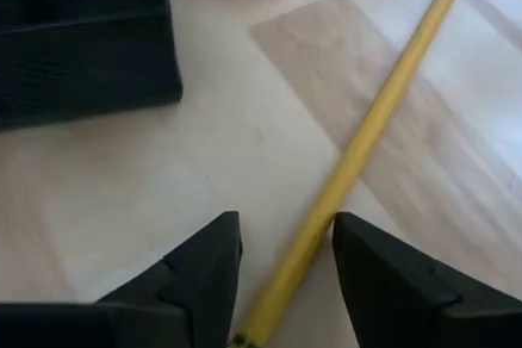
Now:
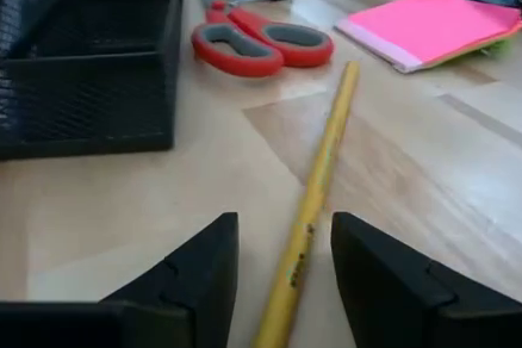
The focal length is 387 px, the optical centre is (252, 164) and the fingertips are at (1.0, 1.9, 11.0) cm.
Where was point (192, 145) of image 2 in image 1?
[202, 95]
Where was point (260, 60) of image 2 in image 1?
out of view
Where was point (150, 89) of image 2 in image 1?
[148, 48]
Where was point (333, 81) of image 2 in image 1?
out of view
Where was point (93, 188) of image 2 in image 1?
[95, 162]
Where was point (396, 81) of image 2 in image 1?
out of view
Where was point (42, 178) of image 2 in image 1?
[28, 153]
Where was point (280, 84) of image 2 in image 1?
out of view
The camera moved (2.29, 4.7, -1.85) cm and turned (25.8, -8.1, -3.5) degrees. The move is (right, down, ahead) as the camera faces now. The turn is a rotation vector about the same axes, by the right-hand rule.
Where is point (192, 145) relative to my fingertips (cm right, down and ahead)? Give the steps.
Same point in image 1: (202, 95)
Lens distortion: small
Without the rotation = (202, 95) rotated by (-25.8, 8.1, 3.5) degrees = (256, 271)
Disparity in y = 271 - 145 = 126 px
Pixels from centre = 271 - 164 = 107 px
Depth = (focal length × move down - pixels from centre × move ahead) / disparity = (387 × 4.7 - 107 × (-1.85)) / 126 = (1818.9 - (-197.95)) / 126 = 2016.85 / 126 = 16.0 cm
Right of the camera = (x - centre x) × depth / focal length = (192 - 252) × 16.0 / 387 = -2.5 cm
Down from the camera = (y - centre y) × depth / focal length = (145 - 164) × 16.0 / 387 = -0.8 cm
Offset = (right, down, depth) - fingertips = (-2.5, -0.8, 16.0) - (1.0, 1.9, 11.0) = (-3.5, -2.7, 5.0) cm
Is that point where the fingertips would close? no
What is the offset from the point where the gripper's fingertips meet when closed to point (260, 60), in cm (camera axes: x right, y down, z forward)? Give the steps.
Same point in image 1: out of view, so can't triangulate
Depth by eye ≈ 20.4 cm
Right of the camera = (x - centre x) × depth / focal length = (260 - 252) × 20.4 / 387 = 0.4 cm
Down from the camera = (y - centre y) × depth / focal length = (60 - 164) × 20.4 / 387 = -5.5 cm
Offset = (right, down, depth) - fingertips = (0.4, -5.5, 20.4) - (1.0, 1.9, 11.0) = (-0.6, -7.4, 9.4) cm
Is that point where the fingertips would close? no
